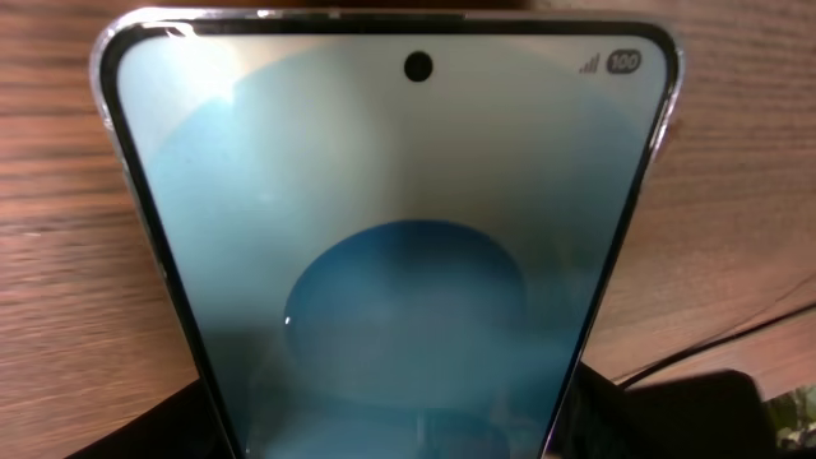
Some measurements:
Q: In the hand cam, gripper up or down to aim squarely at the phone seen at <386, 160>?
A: Up.
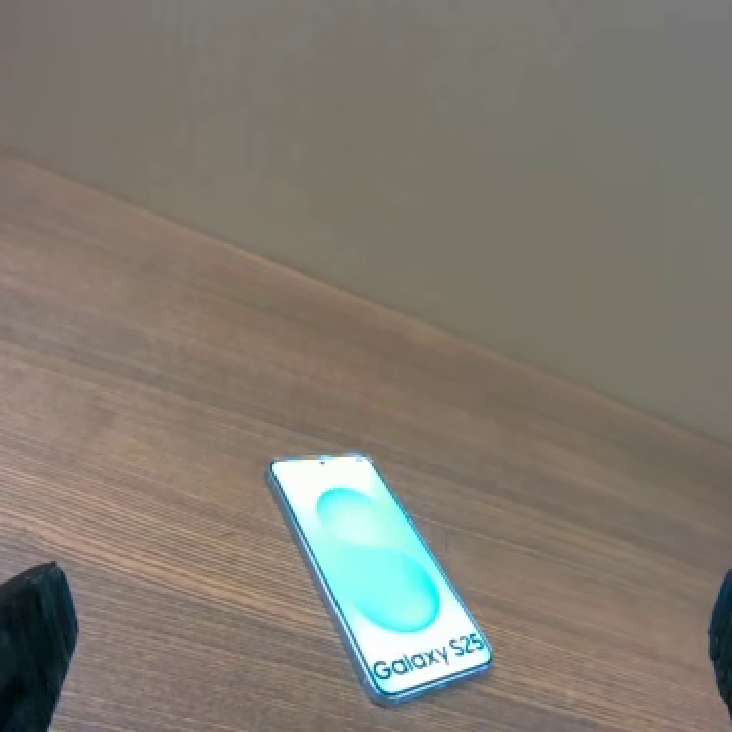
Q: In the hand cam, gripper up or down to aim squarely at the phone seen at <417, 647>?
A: Down.
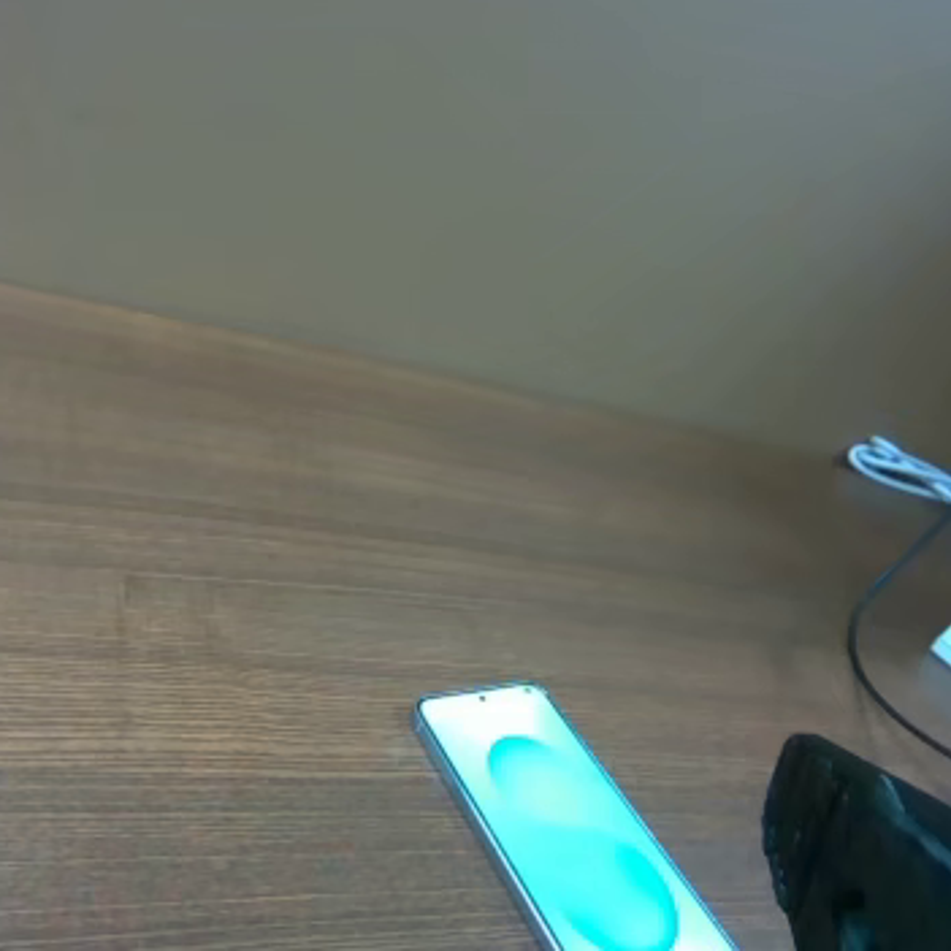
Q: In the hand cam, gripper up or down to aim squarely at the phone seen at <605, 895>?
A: Down.
